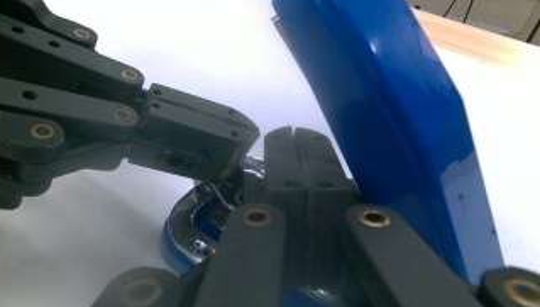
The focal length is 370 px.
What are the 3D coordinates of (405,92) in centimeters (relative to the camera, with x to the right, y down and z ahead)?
(2.6, -1.2, 7.1)

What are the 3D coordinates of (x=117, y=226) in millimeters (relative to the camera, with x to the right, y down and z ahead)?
(-64, 31, 155)

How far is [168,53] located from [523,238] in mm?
224

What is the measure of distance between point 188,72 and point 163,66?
0.018 m

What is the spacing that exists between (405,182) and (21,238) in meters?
0.152

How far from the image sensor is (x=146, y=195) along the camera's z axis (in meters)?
0.166

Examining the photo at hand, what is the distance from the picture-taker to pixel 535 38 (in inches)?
45.01

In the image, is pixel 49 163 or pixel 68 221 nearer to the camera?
pixel 49 163

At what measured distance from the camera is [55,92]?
0.096 meters

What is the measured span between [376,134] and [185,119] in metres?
0.063

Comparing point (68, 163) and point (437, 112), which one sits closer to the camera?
point (437, 112)

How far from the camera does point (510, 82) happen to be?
0.239 m

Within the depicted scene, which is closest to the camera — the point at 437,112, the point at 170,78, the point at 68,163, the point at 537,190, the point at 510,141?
the point at 437,112

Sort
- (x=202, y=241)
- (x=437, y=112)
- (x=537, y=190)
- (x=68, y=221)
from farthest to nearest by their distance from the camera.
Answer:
(x=537, y=190) → (x=68, y=221) → (x=202, y=241) → (x=437, y=112)

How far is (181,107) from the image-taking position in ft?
0.386

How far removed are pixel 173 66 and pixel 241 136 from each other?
0.135 metres

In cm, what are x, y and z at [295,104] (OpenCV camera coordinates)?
(1.5, -2.9, 21.5)

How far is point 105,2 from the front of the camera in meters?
0.296

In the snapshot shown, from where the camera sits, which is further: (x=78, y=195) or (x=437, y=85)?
(x=78, y=195)

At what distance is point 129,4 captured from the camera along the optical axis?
29.5 cm

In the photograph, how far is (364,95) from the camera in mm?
72

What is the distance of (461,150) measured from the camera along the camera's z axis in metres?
0.078

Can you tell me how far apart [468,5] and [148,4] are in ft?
3.877
